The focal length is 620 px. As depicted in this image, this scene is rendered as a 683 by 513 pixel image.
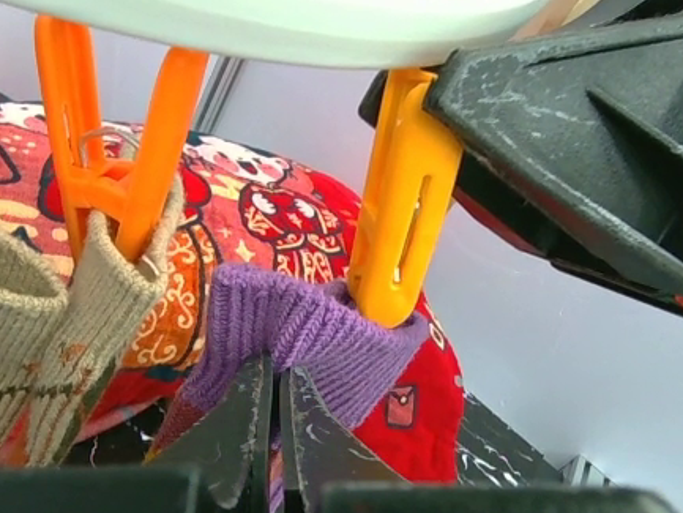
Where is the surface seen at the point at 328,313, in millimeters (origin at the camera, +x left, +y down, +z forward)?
(3, 13, 136)

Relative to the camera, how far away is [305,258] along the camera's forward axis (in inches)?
21.33

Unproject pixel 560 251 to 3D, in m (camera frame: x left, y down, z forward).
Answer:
(-0.066, -0.001, 0.191)

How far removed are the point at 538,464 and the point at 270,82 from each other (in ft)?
2.095

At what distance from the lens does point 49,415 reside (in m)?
0.123

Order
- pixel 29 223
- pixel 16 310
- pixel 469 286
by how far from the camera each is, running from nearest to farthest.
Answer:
pixel 16 310
pixel 29 223
pixel 469 286

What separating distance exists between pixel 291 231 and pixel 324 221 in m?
0.057

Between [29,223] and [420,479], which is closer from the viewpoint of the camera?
[29,223]

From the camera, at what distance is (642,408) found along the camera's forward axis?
78.8cm

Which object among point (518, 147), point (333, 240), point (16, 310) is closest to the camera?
point (16, 310)

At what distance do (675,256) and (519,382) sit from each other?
72.6cm

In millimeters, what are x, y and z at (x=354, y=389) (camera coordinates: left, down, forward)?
(-3, 32, 149)

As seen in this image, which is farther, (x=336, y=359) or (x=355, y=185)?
(x=355, y=185)

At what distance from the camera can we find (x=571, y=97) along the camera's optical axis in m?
0.138

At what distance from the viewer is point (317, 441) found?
0.091m

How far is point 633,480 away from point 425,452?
1.163 ft

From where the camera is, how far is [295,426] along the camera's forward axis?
0.097 metres

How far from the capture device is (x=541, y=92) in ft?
0.438

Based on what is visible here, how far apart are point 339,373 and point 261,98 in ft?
2.733

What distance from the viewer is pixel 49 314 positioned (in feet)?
0.381

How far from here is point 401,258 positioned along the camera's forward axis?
143 millimetres

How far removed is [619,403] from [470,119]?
0.775 m

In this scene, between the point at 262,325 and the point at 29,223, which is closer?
the point at 262,325
